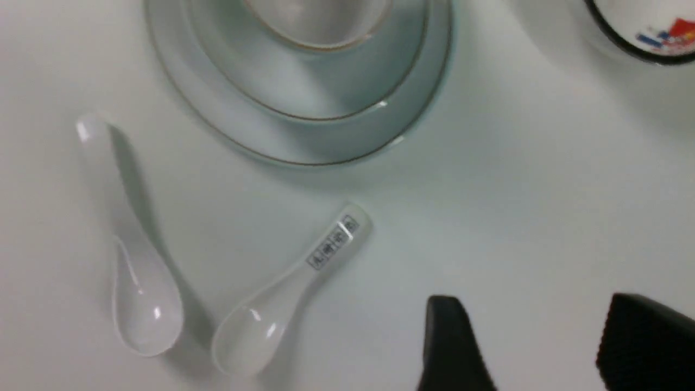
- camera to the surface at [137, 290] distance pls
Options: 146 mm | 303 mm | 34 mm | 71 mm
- 303 mm
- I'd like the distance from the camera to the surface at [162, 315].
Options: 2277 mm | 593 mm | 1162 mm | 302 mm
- 302 mm
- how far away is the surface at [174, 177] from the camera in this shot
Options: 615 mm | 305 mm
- 305 mm
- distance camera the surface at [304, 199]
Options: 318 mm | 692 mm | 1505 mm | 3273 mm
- 318 mm
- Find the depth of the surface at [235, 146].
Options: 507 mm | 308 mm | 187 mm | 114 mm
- 308 mm
